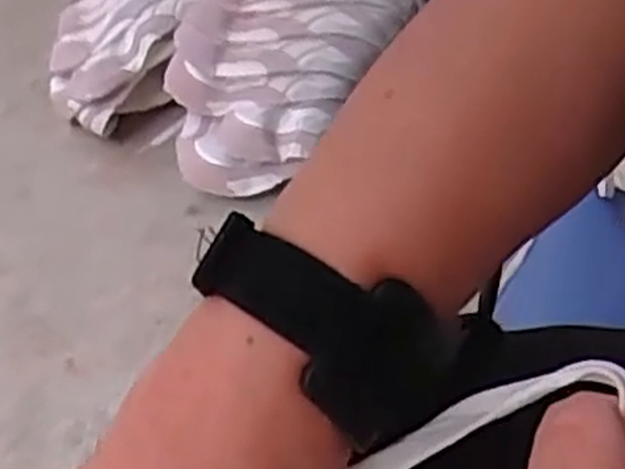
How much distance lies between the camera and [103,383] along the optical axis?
89.2 cm

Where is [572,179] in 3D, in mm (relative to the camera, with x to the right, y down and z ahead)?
(73, -15, 250)

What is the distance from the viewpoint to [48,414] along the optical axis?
2.925 ft

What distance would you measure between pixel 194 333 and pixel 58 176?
870 millimetres

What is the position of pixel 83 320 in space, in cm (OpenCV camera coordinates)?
(-21.6, 8.1, 93.7)

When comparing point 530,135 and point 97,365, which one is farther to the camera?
point 97,365

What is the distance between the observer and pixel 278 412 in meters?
0.217

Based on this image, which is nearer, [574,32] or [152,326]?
[574,32]

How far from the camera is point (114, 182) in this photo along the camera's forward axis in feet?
3.448

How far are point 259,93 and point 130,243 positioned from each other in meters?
0.205

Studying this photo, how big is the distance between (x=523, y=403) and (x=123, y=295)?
732mm

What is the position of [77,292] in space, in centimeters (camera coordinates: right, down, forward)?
(-23.0, 5.6, 96.8)

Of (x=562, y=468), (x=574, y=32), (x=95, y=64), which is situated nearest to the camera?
(x=562, y=468)

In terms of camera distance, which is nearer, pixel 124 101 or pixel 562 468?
pixel 562 468

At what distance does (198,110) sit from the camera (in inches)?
39.43

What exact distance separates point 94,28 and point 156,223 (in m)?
0.235

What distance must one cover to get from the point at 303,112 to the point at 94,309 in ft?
0.921

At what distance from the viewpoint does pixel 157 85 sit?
1025 millimetres

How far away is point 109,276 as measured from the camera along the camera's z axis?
963mm

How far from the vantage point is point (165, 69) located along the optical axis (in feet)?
3.269

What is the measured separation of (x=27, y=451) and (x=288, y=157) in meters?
0.360

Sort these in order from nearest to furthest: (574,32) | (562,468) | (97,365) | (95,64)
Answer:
(562,468), (574,32), (97,365), (95,64)

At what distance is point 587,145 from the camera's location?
24.9 centimetres
